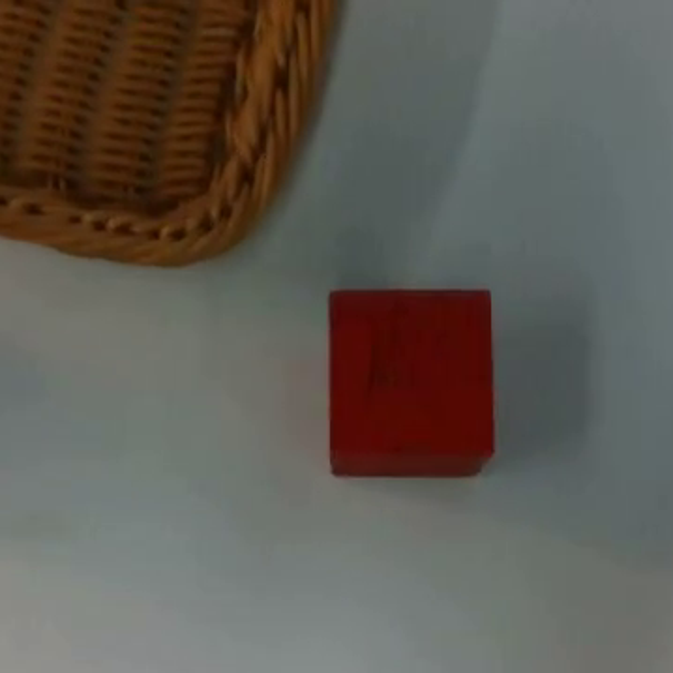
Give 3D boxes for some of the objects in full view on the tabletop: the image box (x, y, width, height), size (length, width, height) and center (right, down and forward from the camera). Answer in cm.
1. red cube: [330, 291, 165, 185], [5.1, 4.7, 4.8], [2.3, 1.9, 36.0] cm

